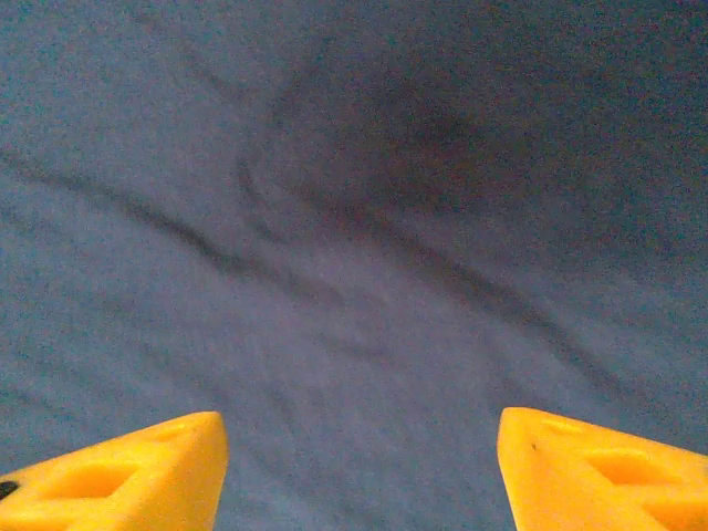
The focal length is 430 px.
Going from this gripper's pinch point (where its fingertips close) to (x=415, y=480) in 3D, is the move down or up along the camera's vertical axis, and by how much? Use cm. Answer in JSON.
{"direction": "down", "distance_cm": 4.5}

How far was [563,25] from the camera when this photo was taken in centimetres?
13.9

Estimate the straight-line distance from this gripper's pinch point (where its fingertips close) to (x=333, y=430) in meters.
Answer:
0.079

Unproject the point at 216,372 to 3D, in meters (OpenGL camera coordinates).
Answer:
(-0.057, -0.043, -0.174)

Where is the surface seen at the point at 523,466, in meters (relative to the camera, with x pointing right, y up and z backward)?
(0.031, -0.038, -0.081)

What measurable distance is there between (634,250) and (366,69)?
10.9cm

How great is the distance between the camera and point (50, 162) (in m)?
0.180

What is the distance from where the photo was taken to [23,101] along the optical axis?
18.0cm

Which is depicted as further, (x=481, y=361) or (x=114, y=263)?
(x=114, y=263)

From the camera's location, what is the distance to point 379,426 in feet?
0.532

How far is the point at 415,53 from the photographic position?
14.8cm

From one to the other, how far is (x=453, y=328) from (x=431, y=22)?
106mm

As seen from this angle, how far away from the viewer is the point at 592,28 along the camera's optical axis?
0.450 feet

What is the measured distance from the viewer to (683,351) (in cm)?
14.0

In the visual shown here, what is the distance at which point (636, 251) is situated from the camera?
14.0cm

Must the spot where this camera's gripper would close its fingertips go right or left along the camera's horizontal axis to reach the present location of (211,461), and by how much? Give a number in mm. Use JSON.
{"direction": "left", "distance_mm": 30}

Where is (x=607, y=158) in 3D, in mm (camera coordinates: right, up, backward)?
(82, 35, -139)

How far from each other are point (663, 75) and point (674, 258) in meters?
0.058

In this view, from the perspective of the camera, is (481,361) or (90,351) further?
(90,351)

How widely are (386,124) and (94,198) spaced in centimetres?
12.4

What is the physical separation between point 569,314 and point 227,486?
0.490ft

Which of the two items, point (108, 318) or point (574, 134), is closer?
point (574, 134)

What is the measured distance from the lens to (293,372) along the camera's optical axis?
0.167 m

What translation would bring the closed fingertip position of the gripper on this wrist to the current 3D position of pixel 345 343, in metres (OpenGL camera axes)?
(-0.006, 0.006, -0.069)

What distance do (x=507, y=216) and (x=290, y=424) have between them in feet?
0.370
